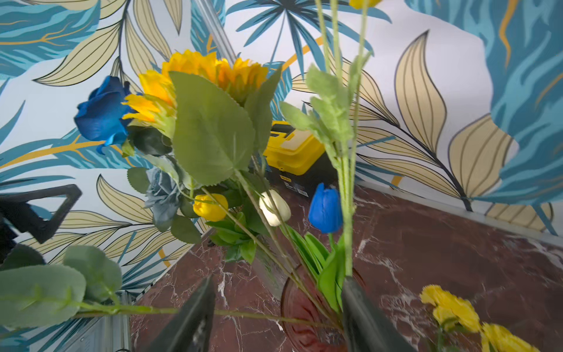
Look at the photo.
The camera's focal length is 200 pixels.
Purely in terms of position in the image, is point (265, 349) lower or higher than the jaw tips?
Lower.
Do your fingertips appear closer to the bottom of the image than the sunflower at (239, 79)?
Yes.
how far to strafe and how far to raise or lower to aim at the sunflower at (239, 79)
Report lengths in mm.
Left: 35 mm / up: 79 mm.
